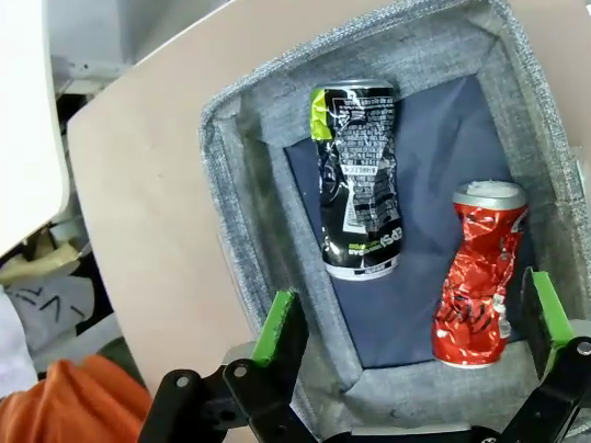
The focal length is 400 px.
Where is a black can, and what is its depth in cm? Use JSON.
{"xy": [356, 180], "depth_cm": 25.8}
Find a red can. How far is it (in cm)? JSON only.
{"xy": [478, 273], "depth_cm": 24.4}
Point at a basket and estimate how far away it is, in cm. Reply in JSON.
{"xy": [225, 169], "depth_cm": 27.5}
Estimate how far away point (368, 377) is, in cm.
31.0
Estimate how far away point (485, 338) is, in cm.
23.9
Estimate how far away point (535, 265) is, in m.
0.261
